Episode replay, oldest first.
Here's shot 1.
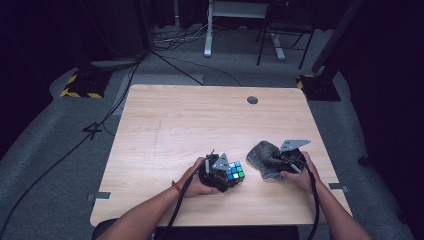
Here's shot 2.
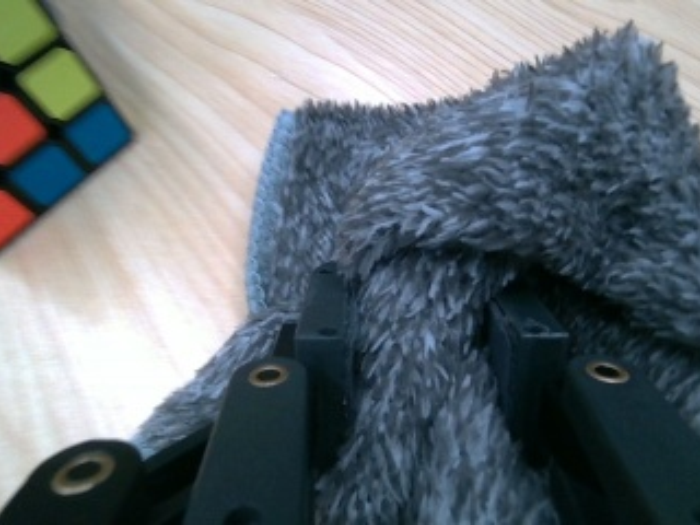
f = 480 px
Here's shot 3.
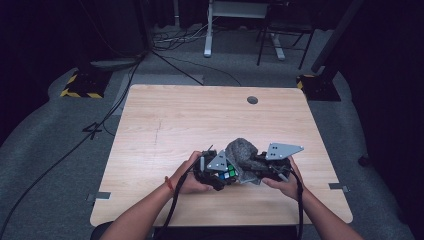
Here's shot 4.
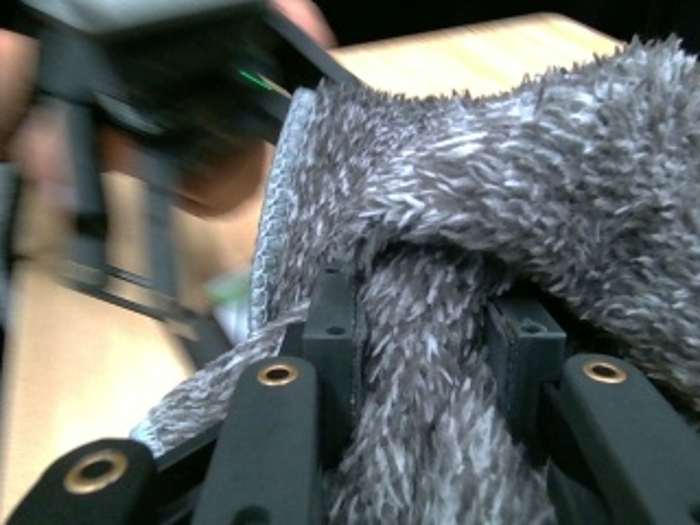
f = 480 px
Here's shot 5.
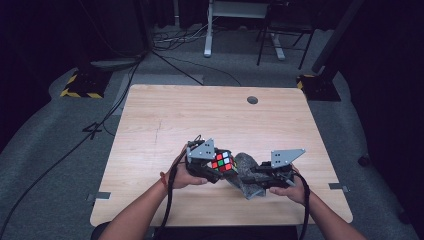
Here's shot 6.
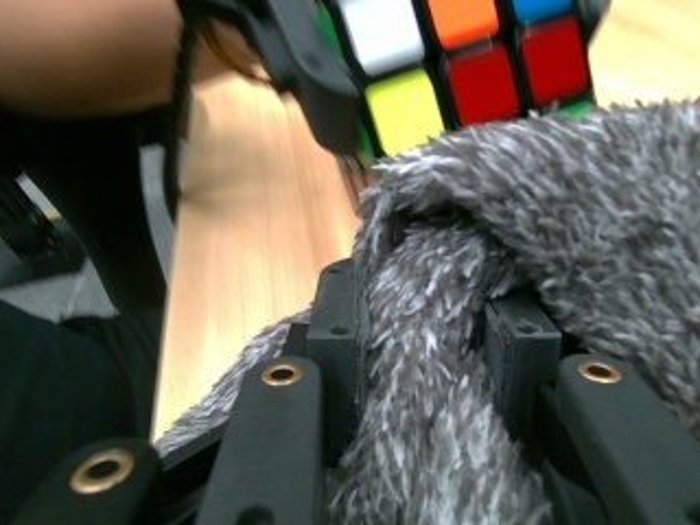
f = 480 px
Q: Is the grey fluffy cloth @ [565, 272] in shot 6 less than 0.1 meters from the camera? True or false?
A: true
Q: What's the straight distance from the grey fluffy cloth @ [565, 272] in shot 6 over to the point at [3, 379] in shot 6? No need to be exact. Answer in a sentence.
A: In the real scene, the grey fluffy cloth @ [565, 272] in shot 6 and the point at [3, 379] in shot 6 are separated by 0.25 meters, point to point.
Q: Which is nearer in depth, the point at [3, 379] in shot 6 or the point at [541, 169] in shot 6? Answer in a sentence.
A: Of the point at [3, 379] in shot 6 and the point at [541, 169] in shot 6, the one in front from the camera's view is the point at [541, 169] in shot 6.
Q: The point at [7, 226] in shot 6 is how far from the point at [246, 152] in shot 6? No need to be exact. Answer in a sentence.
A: The vector from the point at [246, 152] in shot 6 to the point at [7, 226] in shot 6 has a length of 1.21 meters.
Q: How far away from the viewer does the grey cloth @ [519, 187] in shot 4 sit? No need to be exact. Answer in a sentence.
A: The scene depth at the grey cloth @ [519, 187] in shot 4 is 0.08 meters.
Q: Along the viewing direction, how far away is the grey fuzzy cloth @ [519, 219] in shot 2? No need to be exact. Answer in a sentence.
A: The camera is separated from the grey fuzzy cloth @ [519, 219] in shot 2 by 0.07 meters.
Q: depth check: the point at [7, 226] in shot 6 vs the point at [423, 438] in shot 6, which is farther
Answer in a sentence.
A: Of the point at [7, 226] in shot 6 and the point at [423, 438] in shot 6, the camera is farther from the point at [7, 226] in shot 6.
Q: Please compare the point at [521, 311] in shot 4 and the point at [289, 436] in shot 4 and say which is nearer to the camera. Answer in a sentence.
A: Between the point at [521, 311] in shot 4 and the point at [289, 436] in shot 4, the one that comes first in depth is the point at [289, 436] in shot 4.
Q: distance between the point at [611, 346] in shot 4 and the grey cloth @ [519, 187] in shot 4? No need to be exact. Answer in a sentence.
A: A string stretched from the point at [611, 346] in shot 4 to the grey cloth @ [519, 187] in shot 4 would measure 0.03 meters.
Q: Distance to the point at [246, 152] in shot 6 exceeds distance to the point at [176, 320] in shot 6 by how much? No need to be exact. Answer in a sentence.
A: Depth-wise, the point at [246, 152] in shot 6 exceeds the point at [176, 320] in shot 6 by 0.11 meters.
